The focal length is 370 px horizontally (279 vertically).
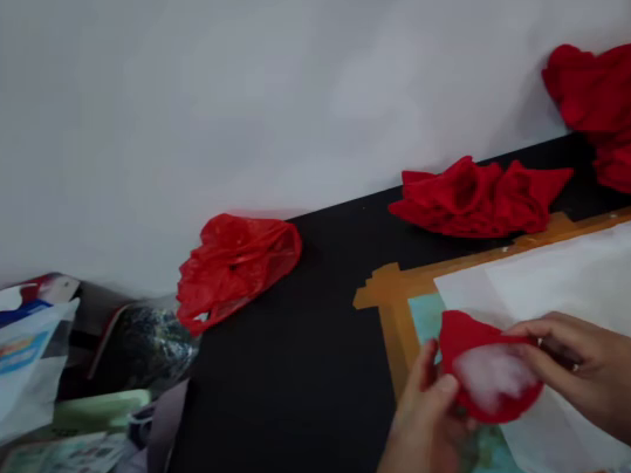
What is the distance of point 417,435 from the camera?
0.258m

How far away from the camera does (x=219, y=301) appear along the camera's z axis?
0.637 meters

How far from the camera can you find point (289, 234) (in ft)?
2.159

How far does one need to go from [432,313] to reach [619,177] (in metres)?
0.332

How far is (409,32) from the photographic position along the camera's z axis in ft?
1.431

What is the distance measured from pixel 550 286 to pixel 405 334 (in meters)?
0.188

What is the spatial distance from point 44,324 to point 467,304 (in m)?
0.792

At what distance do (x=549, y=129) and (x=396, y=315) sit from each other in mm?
480

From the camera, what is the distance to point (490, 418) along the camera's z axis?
0.284 m

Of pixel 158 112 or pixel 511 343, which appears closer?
pixel 511 343

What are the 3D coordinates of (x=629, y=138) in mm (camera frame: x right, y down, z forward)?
(414, -171, 408)

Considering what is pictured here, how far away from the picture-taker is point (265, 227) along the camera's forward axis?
66.4 centimetres

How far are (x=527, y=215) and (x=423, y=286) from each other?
0.189 m

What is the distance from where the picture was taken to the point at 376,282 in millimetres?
535

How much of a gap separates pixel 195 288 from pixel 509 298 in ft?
1.646

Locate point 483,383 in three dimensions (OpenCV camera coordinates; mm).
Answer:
(133, 155, 283)

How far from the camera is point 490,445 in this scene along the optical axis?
13.04 inches

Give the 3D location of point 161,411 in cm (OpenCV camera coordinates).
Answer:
(-17.9, 27.9, 51.7)

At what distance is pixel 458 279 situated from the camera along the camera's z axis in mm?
468
